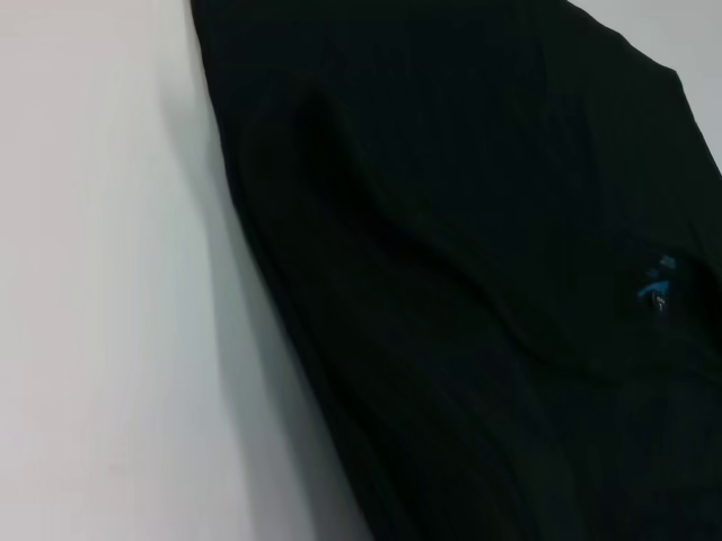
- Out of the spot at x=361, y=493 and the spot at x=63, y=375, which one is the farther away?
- The spot at x=361, y=493
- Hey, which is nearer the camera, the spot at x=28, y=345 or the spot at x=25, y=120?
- The spot at x=28, y=345
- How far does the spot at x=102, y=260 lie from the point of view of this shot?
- 18.9 centimeters
